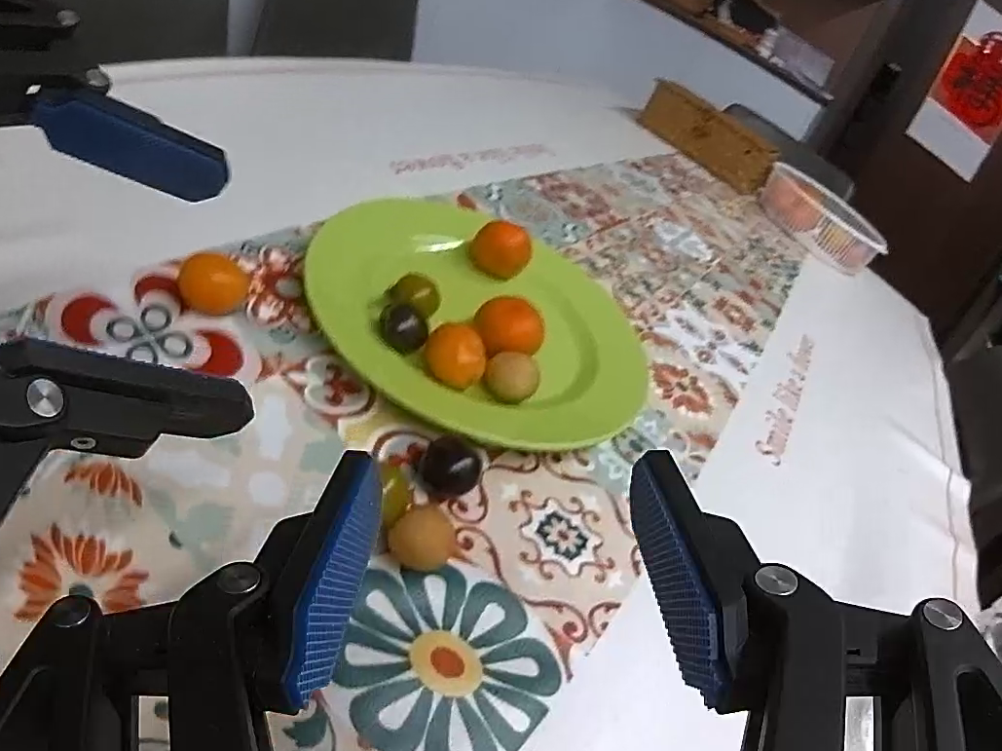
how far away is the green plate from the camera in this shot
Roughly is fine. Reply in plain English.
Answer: Approximately 38 cm.
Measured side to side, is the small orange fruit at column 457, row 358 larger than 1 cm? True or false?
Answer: True.
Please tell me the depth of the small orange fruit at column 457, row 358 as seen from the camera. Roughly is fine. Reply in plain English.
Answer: I'd say 30 cm.
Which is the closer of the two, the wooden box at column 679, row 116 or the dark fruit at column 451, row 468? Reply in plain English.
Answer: The dark fruit, it seems.
